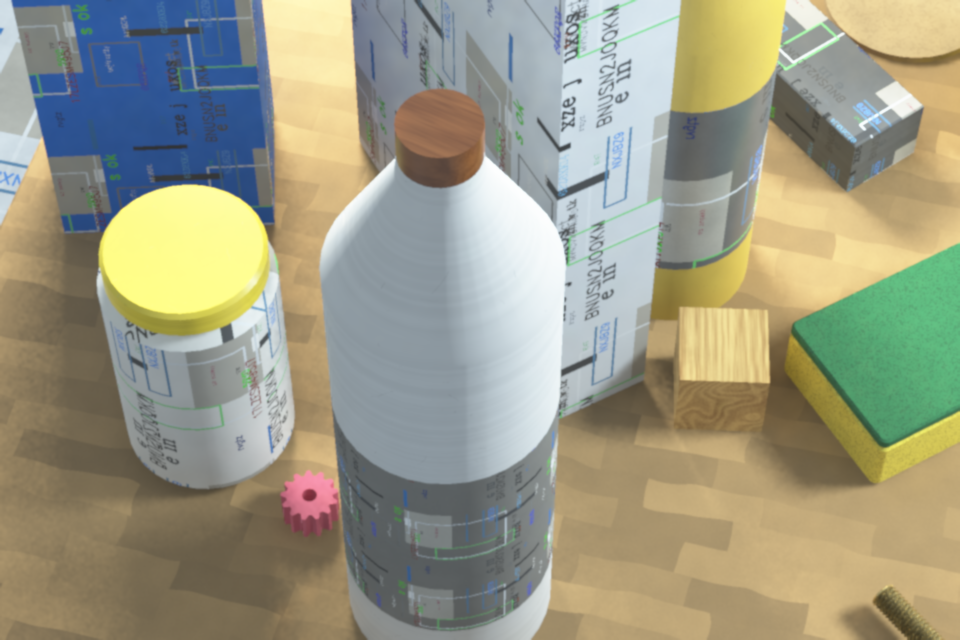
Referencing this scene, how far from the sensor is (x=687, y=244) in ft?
3.570

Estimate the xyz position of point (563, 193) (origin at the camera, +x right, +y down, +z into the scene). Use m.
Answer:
(0.033, -0.051, 0.966)

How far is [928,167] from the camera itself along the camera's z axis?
119.0cm

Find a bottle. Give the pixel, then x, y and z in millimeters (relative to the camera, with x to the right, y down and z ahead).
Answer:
[445,385], at (-12, 23, 848)

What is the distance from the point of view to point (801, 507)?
1077mm

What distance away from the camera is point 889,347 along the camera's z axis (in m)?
1.083

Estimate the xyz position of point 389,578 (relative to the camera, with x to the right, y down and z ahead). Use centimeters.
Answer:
(-3.6, 10.4, 97.3)

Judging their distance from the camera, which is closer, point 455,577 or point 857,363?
point 455,577

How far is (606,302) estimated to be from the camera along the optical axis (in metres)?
1.047

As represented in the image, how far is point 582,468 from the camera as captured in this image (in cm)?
108.8

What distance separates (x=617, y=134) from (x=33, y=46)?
0.273 metres

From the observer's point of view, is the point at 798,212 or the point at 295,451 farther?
the point at 798,212

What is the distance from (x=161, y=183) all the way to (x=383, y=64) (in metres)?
0.122

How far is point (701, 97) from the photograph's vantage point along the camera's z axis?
100.6 cm

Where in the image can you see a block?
[721,369]

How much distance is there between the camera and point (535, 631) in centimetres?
103.9

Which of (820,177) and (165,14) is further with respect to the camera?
(820,177)

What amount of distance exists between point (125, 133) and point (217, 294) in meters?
0.158

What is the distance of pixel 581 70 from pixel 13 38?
1.387 m
